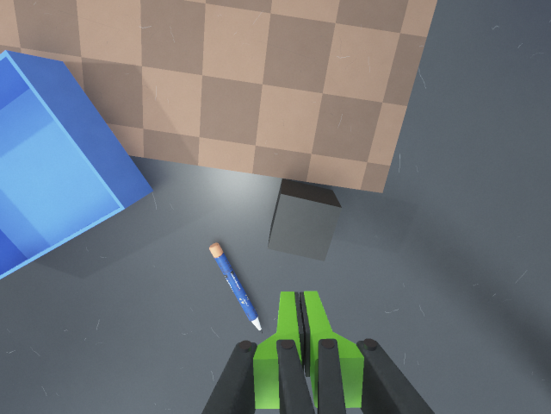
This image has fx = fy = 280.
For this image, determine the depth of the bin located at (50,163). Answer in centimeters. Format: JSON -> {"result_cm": 26.8}
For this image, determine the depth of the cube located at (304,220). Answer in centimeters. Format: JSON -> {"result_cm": 22.6}
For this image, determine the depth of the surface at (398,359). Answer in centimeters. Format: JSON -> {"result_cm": 33.5}
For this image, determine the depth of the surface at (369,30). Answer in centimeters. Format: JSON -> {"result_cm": 22.3}
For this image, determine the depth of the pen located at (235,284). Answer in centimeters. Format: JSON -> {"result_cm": 29.7}
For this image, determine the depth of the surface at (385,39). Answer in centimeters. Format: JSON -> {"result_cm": 22.4}
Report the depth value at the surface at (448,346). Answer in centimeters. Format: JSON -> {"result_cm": 32.6}
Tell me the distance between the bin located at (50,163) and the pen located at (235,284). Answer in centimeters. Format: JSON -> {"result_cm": 21.5}
